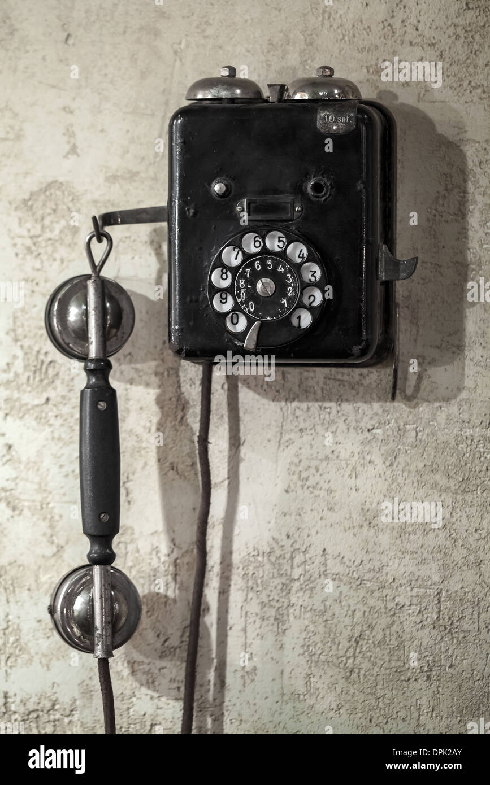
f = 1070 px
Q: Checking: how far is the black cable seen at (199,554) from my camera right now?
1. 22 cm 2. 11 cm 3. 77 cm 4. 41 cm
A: 3.
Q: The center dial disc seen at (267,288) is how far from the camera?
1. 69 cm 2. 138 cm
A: 1.
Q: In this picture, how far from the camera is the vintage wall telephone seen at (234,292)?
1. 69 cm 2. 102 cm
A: 1.
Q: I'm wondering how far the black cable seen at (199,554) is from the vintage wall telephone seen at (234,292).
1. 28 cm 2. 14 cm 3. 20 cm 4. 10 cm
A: 3.
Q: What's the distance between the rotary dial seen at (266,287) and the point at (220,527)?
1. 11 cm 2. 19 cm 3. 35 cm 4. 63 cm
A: 2.
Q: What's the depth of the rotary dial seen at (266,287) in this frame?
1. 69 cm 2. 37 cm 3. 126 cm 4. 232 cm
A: 1.
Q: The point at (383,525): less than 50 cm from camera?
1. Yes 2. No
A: 2.
